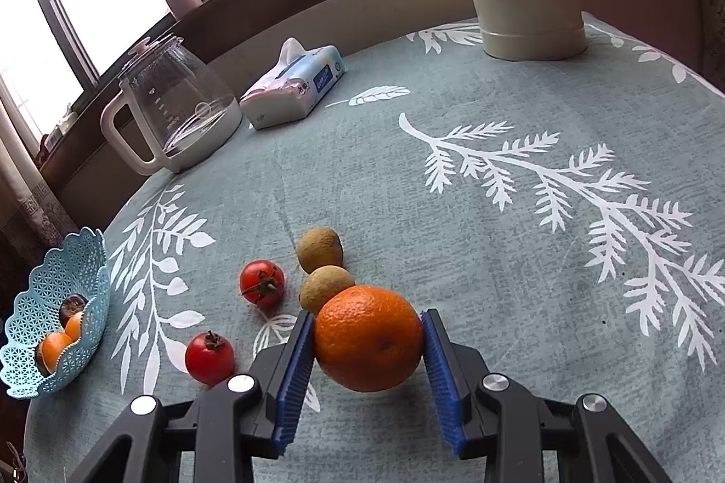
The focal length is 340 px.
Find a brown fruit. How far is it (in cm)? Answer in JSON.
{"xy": [327, 280], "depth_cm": 15.6}
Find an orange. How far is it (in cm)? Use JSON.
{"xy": [366, 332], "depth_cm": 10.4}
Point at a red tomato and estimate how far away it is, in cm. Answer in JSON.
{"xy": [208, 354], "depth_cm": 15.5}
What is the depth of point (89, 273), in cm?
30.1
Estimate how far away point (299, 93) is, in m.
0.357
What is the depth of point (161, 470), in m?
0.051
